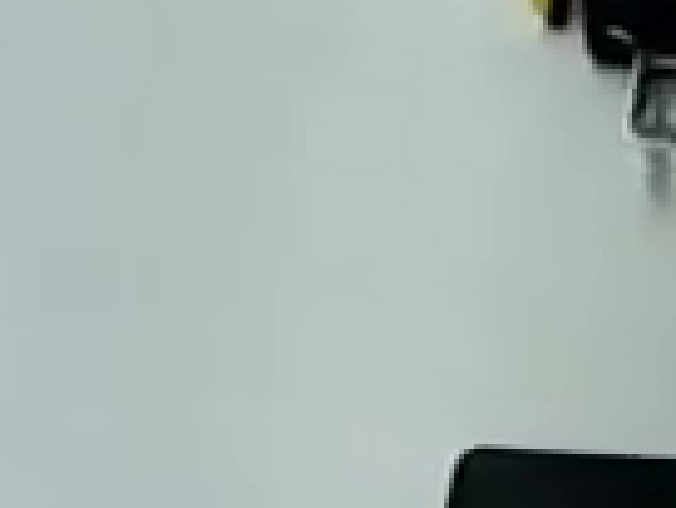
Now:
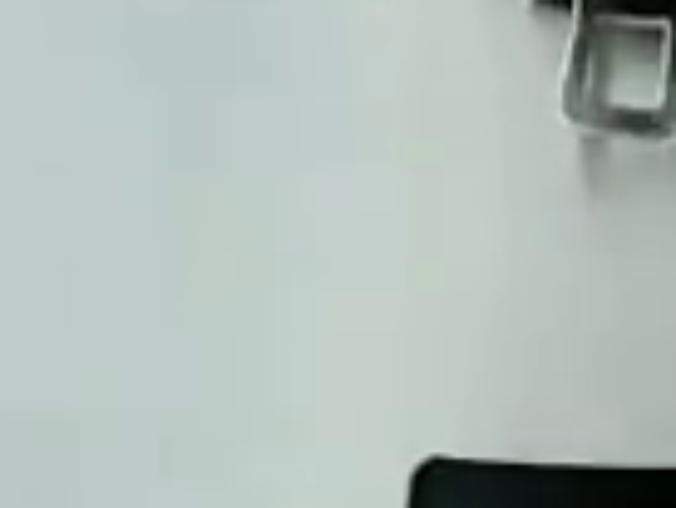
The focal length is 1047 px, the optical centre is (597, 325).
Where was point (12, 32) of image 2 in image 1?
[75, 115]
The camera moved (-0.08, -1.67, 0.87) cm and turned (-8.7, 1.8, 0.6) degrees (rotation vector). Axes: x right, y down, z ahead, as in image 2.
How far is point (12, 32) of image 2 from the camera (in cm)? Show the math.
In image 1: (75, 115)
Lens distortion: too large to triangulate
Depth ≈ 21.3 cm
